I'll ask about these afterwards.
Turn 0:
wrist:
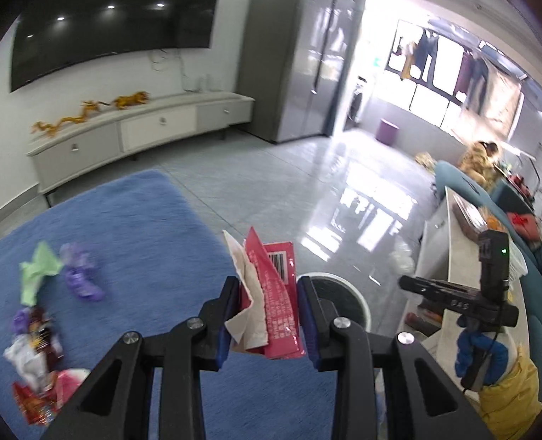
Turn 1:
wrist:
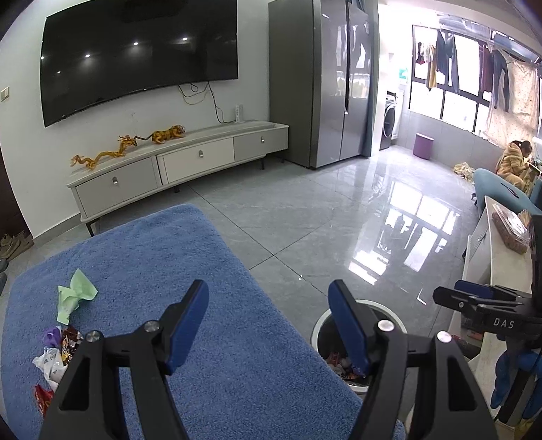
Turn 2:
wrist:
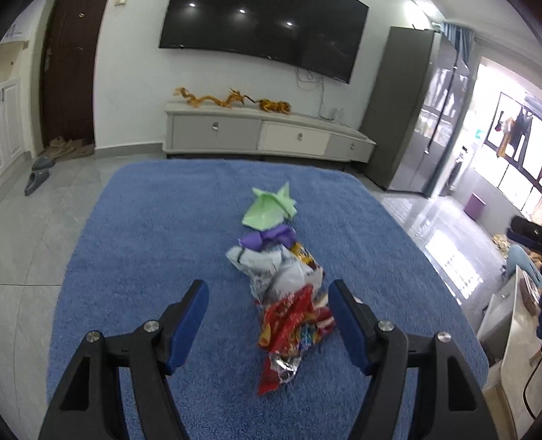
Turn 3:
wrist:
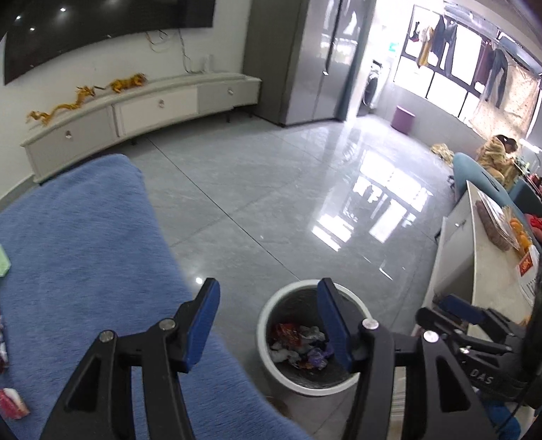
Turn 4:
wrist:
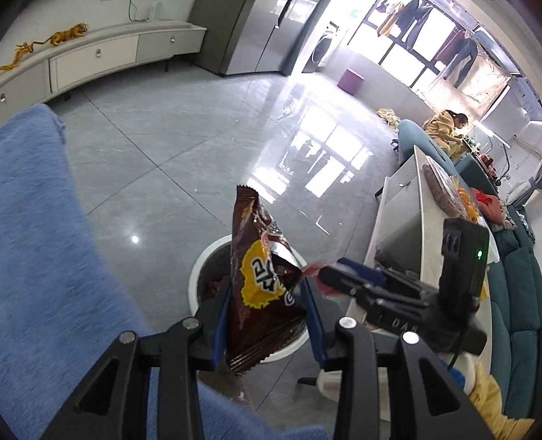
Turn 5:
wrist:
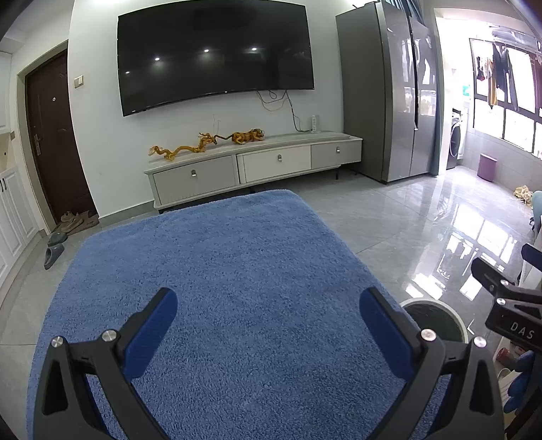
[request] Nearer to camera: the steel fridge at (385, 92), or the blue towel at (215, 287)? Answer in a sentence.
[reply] The blue towel is nearer the lens.
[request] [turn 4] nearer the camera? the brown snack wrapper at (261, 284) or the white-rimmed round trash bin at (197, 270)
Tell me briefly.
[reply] Going with the brown snack wrapper.
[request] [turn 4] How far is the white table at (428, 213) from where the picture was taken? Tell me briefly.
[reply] 52.3 cm, roughly.
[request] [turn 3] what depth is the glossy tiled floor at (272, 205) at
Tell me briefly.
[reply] Looks like 103.0 cm.
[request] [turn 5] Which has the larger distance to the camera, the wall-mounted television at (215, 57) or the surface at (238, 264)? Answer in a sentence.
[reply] The wall-mounted television at (215, 57) sits farther back.
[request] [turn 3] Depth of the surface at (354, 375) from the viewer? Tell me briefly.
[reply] Close to 31.3 cm.
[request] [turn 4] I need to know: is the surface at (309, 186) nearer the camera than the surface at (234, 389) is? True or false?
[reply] false
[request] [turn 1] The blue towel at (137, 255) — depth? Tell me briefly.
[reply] Looks like 35.3 cm.
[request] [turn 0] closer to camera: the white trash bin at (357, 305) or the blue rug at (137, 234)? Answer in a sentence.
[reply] That's the blue rug.
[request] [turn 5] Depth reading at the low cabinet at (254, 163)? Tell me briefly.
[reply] Depth: 156.6 cm.
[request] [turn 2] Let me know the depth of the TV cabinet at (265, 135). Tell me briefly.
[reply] Roughly 146.7 cm from the viewpoint.
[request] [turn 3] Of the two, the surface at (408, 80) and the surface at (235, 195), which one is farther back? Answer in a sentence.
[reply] That would be the surface at (408, 80).
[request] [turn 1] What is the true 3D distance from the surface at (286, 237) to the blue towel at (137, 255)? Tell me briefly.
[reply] Close to 87.5 cm.
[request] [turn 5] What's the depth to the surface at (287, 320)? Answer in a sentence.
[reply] The depth is 24.3 cm.
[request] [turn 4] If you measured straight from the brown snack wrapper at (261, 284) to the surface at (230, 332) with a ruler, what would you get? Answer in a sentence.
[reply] My estimate is 2.9 cm.
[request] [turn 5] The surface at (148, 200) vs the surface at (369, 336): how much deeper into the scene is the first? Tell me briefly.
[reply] 138.9 cm farther.
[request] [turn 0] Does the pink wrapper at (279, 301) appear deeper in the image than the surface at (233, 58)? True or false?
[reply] false
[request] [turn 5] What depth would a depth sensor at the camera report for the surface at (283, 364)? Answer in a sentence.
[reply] It's roughly 19.3 cm from the lens.
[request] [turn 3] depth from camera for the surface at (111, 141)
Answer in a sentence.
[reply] The depth is 104.2 cm.
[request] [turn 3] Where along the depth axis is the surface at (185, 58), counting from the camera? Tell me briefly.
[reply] Somewhere near 125.9 cm.
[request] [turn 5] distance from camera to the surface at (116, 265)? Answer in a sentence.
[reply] That's 34.8 cm.
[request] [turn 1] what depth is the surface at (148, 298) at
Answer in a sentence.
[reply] I'd estimate 27.9 cm.
